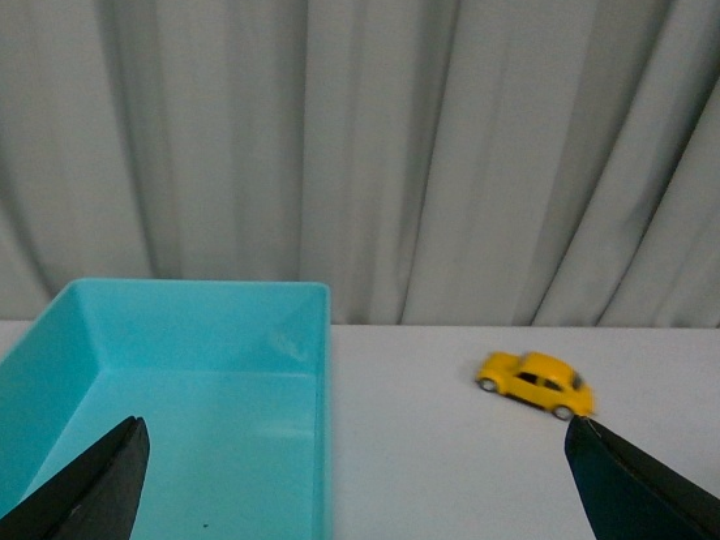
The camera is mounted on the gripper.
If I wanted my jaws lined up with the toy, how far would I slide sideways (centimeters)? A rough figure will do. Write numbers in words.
Right: twenty-one centimetres.
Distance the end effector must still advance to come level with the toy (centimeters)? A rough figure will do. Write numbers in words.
Thirty centimetres.
